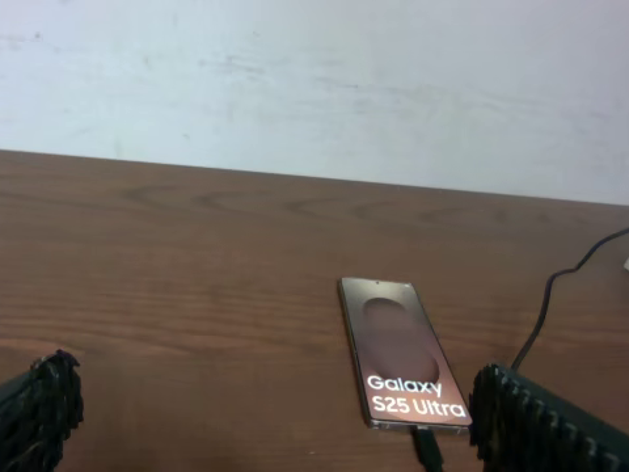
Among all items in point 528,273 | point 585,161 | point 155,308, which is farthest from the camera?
point 585,161

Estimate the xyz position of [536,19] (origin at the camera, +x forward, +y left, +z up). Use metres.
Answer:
(0.601, -0.299, 0.294)

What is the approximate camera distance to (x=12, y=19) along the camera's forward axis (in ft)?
1.453

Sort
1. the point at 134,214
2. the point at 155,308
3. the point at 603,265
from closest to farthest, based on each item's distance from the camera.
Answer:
1. the point at 155,308
2. the point at 134,214
3. the point at 603,265

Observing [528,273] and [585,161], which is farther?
[585,161]

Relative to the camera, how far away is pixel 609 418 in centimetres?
35.2

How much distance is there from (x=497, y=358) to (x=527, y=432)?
1.089 feet

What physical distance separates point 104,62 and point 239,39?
165 millimetres

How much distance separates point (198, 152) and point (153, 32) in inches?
6.25

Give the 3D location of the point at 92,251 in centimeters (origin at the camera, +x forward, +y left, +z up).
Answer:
(38.2, 20.9, -1.4)

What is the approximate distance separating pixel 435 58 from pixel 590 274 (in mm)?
345

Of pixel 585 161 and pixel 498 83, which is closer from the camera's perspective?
pixel 498 83

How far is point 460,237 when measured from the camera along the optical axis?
580 millimetres

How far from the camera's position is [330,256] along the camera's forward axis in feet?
1.537

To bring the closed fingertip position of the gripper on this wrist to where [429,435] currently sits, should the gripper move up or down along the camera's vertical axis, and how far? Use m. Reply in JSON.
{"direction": "down", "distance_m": 0.099}

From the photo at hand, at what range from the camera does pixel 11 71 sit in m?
0.468

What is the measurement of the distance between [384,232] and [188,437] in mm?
357

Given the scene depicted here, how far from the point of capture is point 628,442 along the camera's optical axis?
6.6 centimetres

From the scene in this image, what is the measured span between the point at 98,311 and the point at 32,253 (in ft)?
0.334

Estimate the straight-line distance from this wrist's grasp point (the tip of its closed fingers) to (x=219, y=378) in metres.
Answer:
0.218

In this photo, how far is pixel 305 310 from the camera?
380 millimetres

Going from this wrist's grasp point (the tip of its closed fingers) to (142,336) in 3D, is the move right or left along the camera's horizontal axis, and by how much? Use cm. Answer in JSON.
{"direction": "left", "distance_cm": 12.1}

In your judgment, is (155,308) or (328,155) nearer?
(155,308)

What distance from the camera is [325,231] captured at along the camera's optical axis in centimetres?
51.3

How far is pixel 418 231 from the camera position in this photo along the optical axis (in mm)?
568

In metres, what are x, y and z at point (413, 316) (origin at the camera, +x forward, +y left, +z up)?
(0.391, -0.088, -0.072)

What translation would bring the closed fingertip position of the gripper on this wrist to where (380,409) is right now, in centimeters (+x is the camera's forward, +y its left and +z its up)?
(19.9, -5.4, -8.4)
